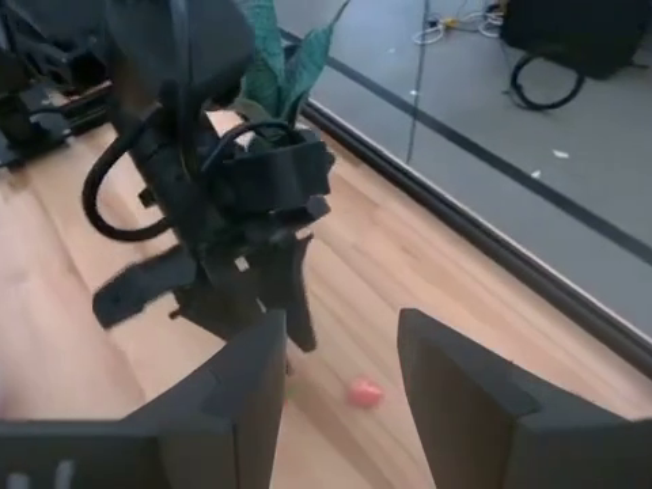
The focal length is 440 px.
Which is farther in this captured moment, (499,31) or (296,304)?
(499,31)

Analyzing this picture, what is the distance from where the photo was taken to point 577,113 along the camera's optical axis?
2.125 m

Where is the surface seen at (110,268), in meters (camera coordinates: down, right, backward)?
(0.029, -0.262, -0.524)

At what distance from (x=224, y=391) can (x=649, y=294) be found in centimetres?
184.1

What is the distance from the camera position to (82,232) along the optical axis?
22.13 inches

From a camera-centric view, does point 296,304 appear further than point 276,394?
Yes

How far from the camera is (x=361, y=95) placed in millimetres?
2293

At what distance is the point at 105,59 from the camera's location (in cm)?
24.0

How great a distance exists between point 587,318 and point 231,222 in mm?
387

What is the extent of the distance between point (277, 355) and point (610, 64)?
9.024 feet

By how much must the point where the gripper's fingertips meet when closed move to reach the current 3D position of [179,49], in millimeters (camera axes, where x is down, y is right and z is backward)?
(-108, -73, -89)

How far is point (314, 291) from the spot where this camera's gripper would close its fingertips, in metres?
0.390

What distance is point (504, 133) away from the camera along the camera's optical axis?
2.056 m

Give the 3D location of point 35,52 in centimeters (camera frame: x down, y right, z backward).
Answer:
(-11.7, -17.7, -26.0)

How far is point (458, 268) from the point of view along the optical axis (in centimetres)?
51.1

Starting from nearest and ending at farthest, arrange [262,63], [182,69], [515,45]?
[182,69], [262,63], [515,45]

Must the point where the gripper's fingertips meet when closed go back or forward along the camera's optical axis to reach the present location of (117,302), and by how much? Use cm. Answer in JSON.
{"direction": "forward", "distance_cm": 10.8}

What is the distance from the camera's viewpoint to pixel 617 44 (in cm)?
221.2

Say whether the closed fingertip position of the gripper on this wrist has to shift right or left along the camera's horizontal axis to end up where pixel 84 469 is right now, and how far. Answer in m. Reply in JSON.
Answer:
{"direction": "left", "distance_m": 0.025}

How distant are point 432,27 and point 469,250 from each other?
8.410ft

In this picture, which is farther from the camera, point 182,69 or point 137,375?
point 137,375

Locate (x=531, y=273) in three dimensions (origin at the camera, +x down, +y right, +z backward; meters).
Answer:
(0.032, 0.224, -0.489)

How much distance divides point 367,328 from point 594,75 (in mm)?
2459

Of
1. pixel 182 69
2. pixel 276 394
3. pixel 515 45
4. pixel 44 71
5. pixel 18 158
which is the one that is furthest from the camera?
pixel 515 45

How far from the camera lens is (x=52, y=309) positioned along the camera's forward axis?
1.608 feet

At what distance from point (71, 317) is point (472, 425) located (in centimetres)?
51.9

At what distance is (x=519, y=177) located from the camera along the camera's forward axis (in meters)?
1.886
